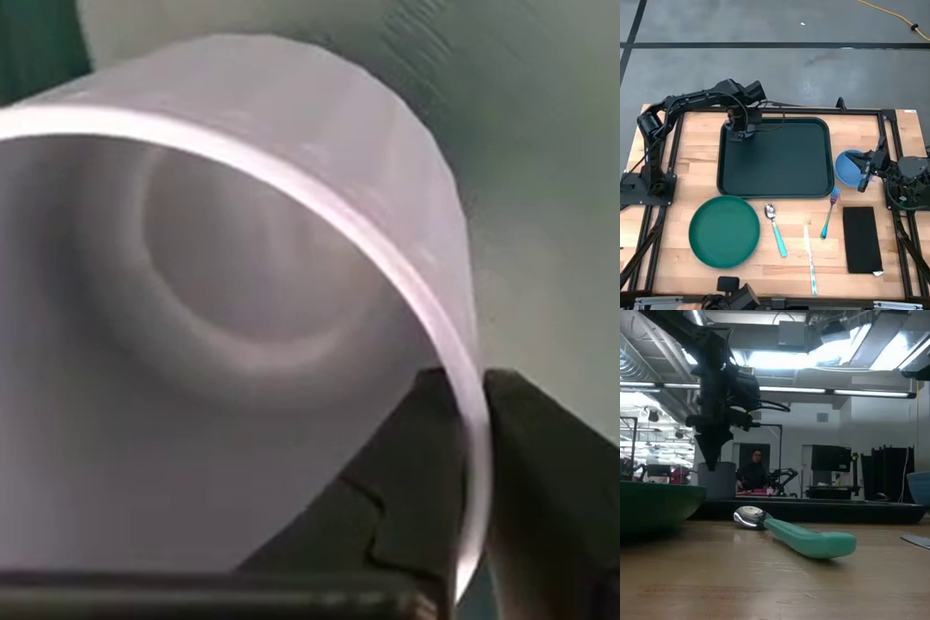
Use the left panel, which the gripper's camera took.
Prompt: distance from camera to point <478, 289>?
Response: 0.186 metres from the camera.

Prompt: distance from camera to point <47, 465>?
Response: 0.147 metres from the camera.

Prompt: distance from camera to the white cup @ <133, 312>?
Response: 0.180 metres from the camera.

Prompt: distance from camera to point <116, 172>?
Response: 0.169 metres from the camera.

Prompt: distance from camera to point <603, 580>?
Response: 0.060 metres from the camera.

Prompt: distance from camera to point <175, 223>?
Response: 0.179 metres from the camera.

